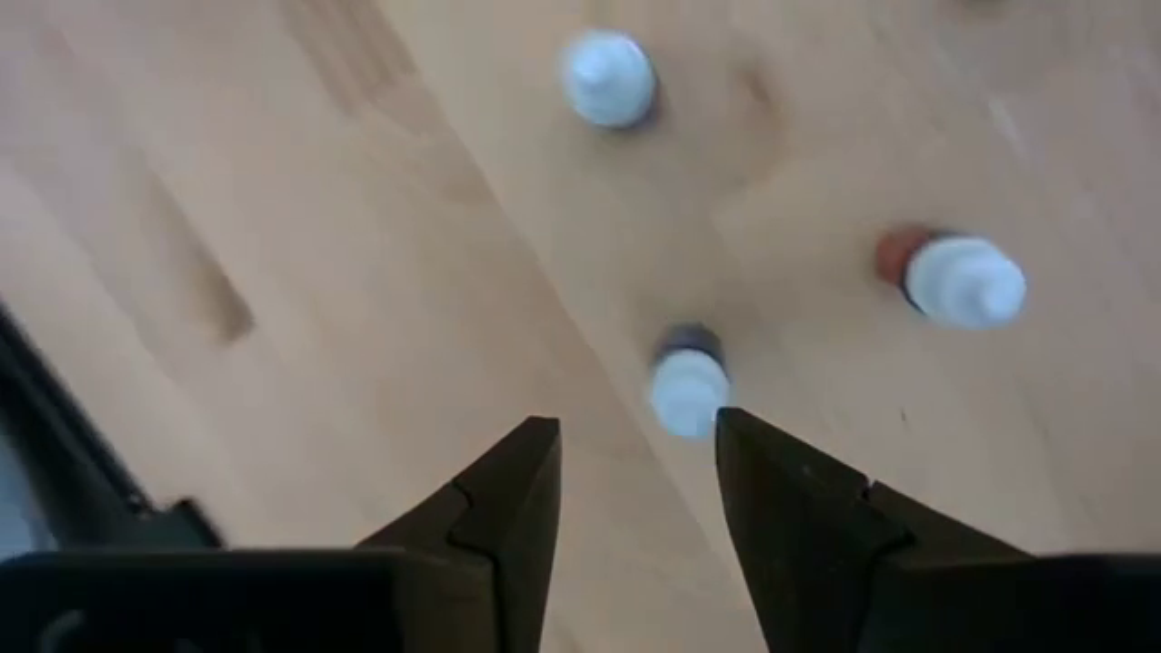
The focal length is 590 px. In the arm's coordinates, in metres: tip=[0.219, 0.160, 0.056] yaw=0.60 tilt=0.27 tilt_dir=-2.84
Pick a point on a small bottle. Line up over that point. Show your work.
Small bottle: at (692, 381)
Spot straight below the gripper: (666, 358)
Error right in the image ≈ 0.007 m
Error up in the image ≈ -0.004 m
Image right, in the arm's axes = (cos(yaw), sin(yaw)) = (cos(0.60), sin(0.60)) = (0.825, 0.565)
Image up, in the arm's axes = (-sin(yaw), cos(yaw)) = (-0.565, 0.825)
Move = error right × image right + error up × image up = 0.007 × (0.825, 0.565) + (-0.004) × (-0.565, 0.825) = (0.008, 0.001) m
Target = tip + move = (0.219, 0.160) + (0.008, 0.001) = (0.227, 0.161) m
Distance to move = √(0.008² + 0.001²) = 0.008 m
Lined up before the move (within 0.02 m)? 0.008 < 0.02, so yes
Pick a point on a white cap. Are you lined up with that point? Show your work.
White cap: at (965, 280)
Spot straight below the gripper: (666, 358)
Error right in the image ≈ 0.057 m
Error up in the image ≈ 0.028 m
Image right, in the arm's axes = (cos(yaw), sin(yaw)) = (cos(0.60), sin(0.60)) = (0.825, 0.565)
Image up, in the arm's axes = (-sin(yaw), cos(yaw)) = (-0.565, 0.825)
Move = error right × image right + error up × image up = 0.057 × (0.825, 0.565) + 0.028 × (-0.565, 0.825) = (0.031, 0.055) m
Target = tip + move = (0.219, 0.160) + (0.031, 0.055) = (0.250, 0.215) m
Distance to move = √(0.031² + 0.055²) = 0.063 m
Lined up (within 0.02 m)? 0.063 ≥ 0.02, so no
